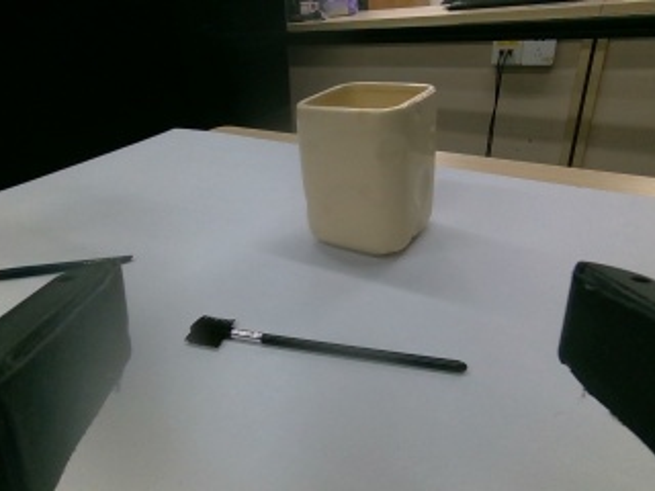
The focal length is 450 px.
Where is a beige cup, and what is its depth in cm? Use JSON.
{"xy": [365, 121], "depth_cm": 27.8}
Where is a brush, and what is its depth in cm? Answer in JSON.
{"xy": [213, 330], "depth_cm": 27.5}
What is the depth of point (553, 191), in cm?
39.6
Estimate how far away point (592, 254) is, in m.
0.305
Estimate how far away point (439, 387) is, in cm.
22.2
